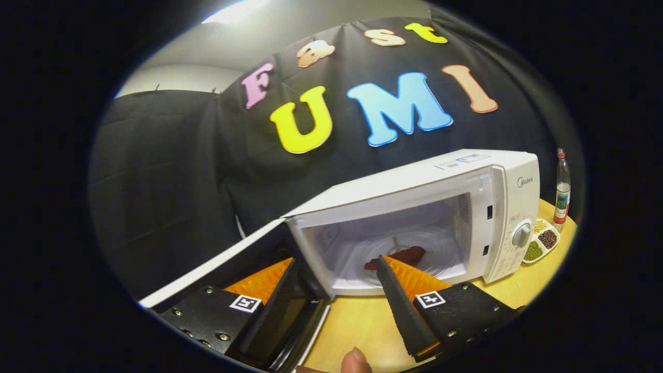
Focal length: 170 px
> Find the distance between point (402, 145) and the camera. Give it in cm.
57.2cm.
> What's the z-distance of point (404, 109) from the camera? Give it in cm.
53.5cm.
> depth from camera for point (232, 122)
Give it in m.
0.822m.
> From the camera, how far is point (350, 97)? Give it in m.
0.600m.
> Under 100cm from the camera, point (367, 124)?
Yep.
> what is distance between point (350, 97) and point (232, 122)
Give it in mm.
747mm.
